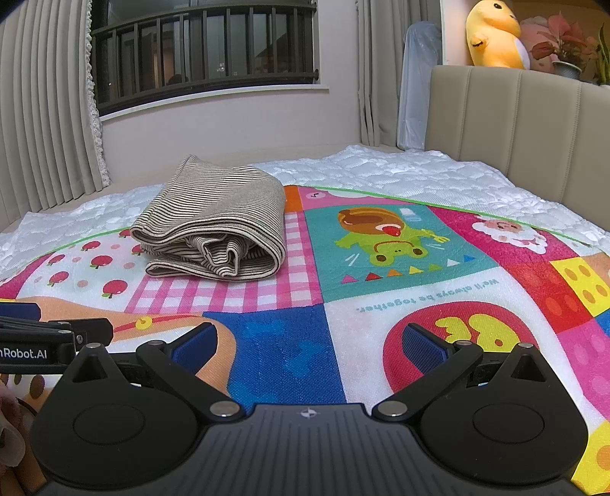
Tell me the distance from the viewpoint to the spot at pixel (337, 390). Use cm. 16.3 cm
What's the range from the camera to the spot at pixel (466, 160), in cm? 72.5 cm
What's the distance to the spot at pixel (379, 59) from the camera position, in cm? 130.9 cm
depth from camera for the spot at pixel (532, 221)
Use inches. 14.8 in
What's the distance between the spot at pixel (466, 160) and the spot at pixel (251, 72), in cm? 122.9 cm
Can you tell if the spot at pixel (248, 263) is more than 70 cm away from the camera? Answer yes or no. no
